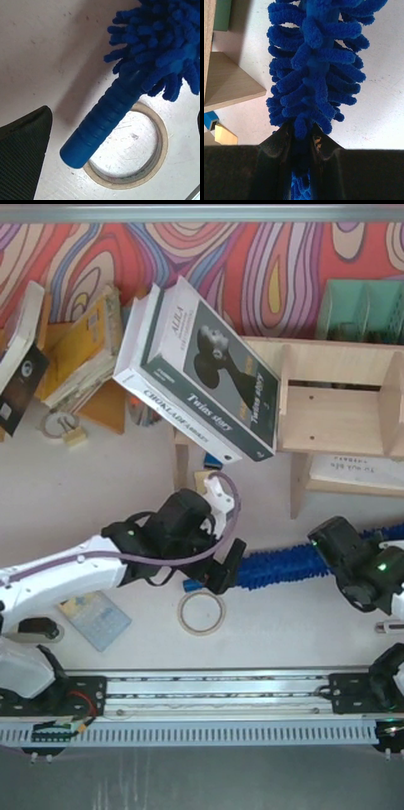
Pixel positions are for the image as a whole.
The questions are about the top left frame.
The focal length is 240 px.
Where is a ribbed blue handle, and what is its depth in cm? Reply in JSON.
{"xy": [102, 126], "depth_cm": 18.4}
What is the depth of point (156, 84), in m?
0.177
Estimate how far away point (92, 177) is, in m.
0.248
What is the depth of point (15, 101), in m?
0.220
